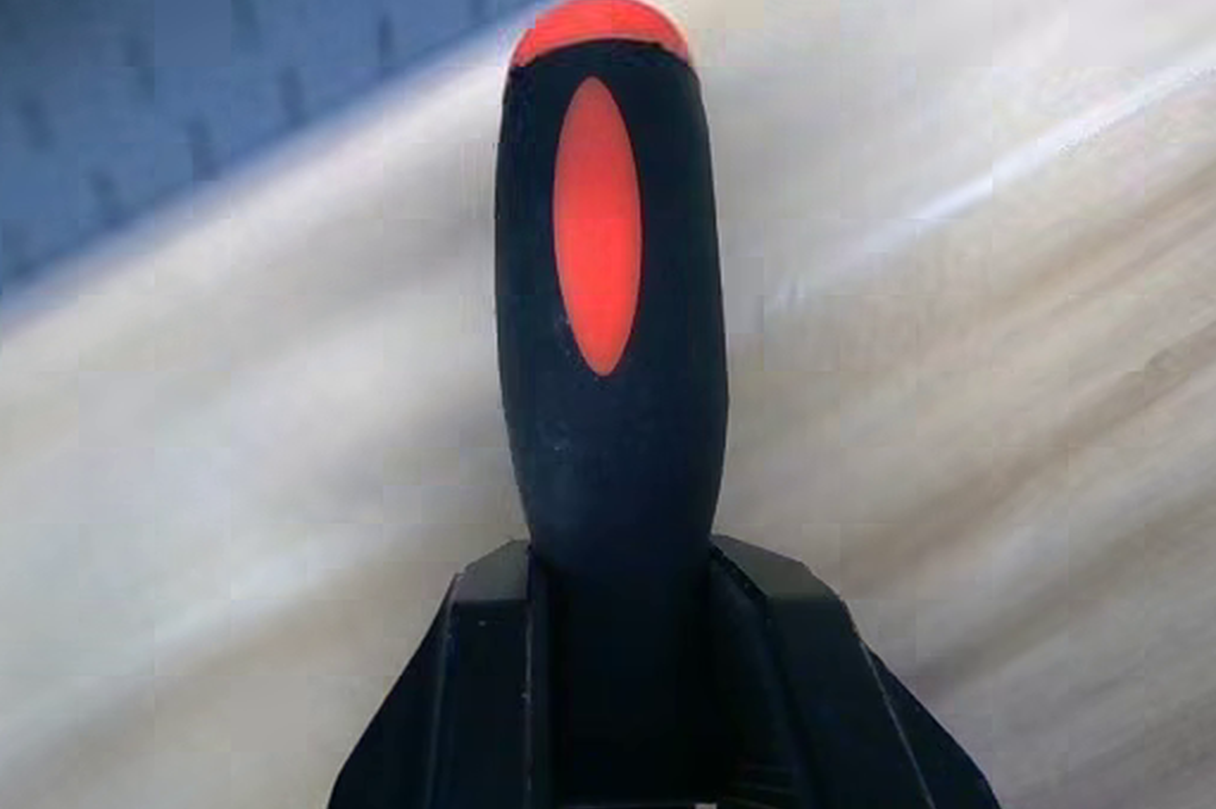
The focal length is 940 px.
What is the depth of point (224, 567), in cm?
17.2
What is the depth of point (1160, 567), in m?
0.14
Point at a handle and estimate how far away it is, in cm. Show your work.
Position in the image: (612, 336)
Opposite edges: (499, 300), (718, 284)
Size in pixels = sqrt((718 - 499)**2 + (300 - 284)**2) = 220 px
Physical size ~ 2.1 cm
Distance from the camera = focal length * physical size / size in pixels = 940 * 2.1 / 220 = 9.0 cm
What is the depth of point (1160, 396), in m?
0.15
